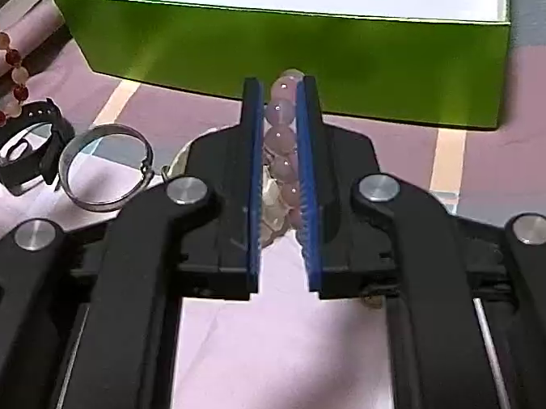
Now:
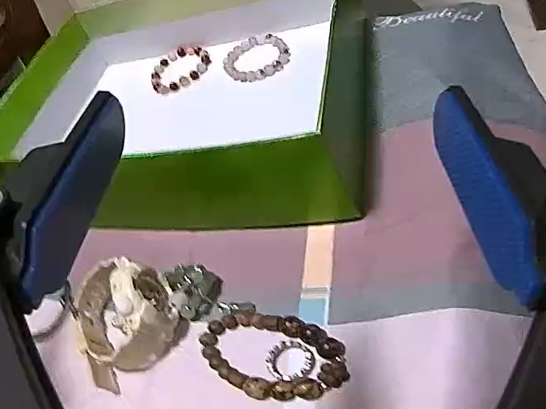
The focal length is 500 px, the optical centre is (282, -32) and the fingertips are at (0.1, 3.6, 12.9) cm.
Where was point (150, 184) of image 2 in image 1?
[260, 47]
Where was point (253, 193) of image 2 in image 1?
[378, 80]
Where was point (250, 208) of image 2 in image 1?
[372, 95]
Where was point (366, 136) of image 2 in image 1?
[508, 47]
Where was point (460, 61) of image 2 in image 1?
out of view
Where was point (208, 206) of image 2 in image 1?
[326, 84]
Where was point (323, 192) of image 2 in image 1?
[453, 95]
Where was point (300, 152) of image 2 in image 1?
[451, 44]
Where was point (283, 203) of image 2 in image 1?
[411, 97]
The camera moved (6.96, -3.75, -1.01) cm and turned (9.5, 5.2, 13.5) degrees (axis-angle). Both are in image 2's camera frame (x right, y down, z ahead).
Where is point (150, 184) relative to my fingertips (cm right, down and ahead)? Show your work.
In image 1: (260, 47)
Lens distortion: too large to triangulate
Depth by eye ≈ 25.3 cm
Right of the camera ≈ -7.4 cm
Down from the camera ≈ 12.1 cm
Offset = (right, down, depth) − fingertips = (-7.4, 12.1, 25.3) − (0.1, 3.6, 12.9) = (-7.5, 8.5, 12.4) cm
If I closed now, would that point be between the fingertips? no
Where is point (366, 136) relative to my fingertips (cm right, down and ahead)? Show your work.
In image 1: (508, 47)
Lens distortion: too large to triangulate
Depth by eye ≈ 29.6 cm
Right of the camera ≈ 5.2 cm
Down from the camera ≈ 10.5 cm
Offset = (right, down, depth) − fingertips = (5.2, 10.5, 29.6) − (0.1, 3.6, 12.9) = (5.1, 6.9, 16.7) cm
If I closed now, would that point be between the fingertips? no
